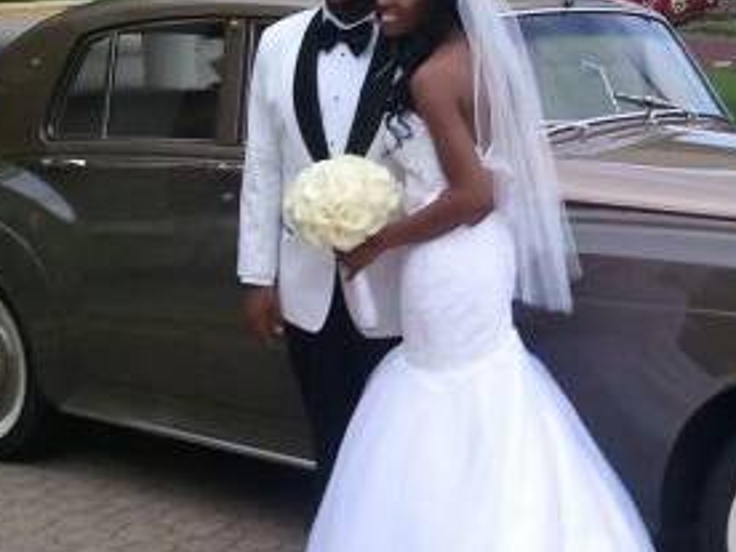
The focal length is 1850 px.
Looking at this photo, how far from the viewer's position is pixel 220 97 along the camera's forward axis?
5755mm

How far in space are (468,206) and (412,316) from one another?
0.99ft

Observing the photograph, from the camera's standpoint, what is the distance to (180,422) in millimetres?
5834

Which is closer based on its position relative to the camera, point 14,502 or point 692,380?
point 692,380

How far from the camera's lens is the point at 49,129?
6267 mm

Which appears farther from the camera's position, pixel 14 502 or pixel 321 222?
pixel 14 502

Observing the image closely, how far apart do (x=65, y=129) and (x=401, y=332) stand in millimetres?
2003

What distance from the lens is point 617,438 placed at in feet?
15.5

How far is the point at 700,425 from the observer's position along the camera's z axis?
15.1 feet

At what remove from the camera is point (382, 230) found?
4.43 meters

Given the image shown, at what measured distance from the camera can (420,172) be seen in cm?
451

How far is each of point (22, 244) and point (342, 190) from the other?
217 cm

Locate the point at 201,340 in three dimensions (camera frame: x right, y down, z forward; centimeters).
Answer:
(-50, 19, 567)

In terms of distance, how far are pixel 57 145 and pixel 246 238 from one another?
1.59 metres

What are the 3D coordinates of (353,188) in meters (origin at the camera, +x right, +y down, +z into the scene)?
(-0.03, -0.20, 4.30)

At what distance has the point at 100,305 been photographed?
5.97m

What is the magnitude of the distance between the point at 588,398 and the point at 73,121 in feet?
7.39

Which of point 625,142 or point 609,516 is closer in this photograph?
point 609,516

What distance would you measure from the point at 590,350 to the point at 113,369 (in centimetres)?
184

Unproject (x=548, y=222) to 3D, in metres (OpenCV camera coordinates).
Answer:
(0.44, -0.13, 4.50)

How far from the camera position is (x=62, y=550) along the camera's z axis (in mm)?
5678
